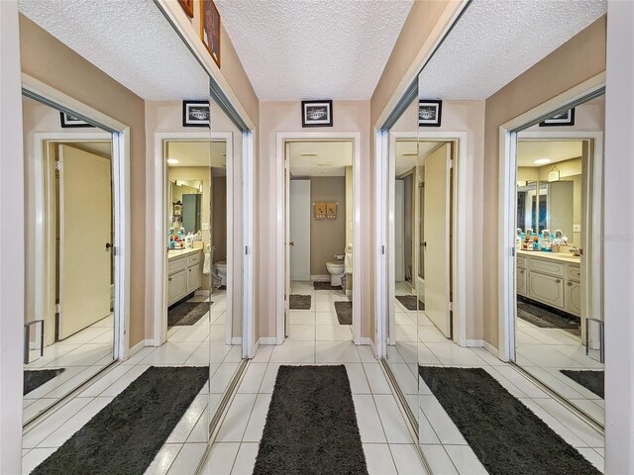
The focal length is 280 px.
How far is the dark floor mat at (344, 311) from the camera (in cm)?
405.5
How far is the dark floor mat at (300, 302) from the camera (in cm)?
460.9
